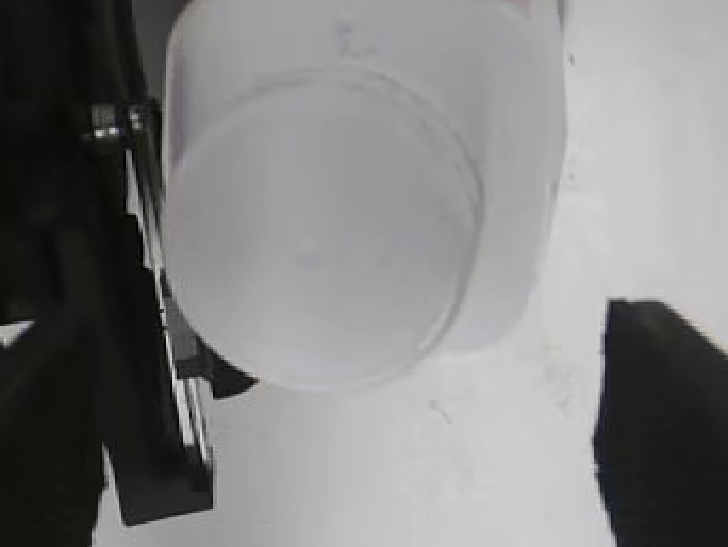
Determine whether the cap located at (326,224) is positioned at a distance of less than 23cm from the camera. yes
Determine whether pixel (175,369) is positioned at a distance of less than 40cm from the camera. yes
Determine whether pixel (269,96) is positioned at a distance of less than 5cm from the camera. no
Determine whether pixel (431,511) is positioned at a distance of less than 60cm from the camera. yes
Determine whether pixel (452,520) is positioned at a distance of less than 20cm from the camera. no
